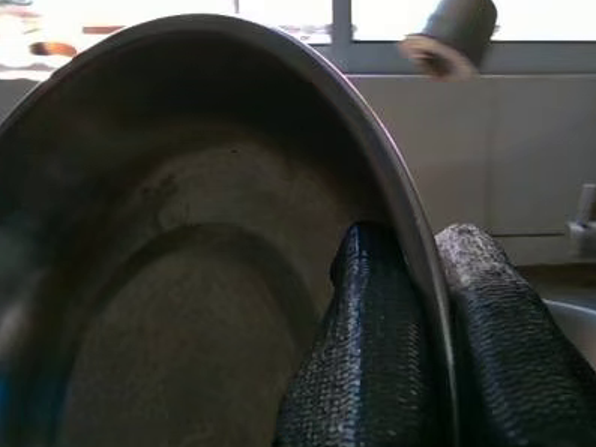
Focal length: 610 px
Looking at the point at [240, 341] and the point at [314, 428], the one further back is the point at [240, 341].
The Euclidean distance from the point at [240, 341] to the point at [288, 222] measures 3 centimeters.
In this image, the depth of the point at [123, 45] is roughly 14 centimeters.
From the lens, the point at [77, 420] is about 18 centimeters away.
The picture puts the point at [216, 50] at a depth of 13 centimeters.
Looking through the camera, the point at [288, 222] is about 14 centimeters away.
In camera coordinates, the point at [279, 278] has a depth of 15 centimeters.
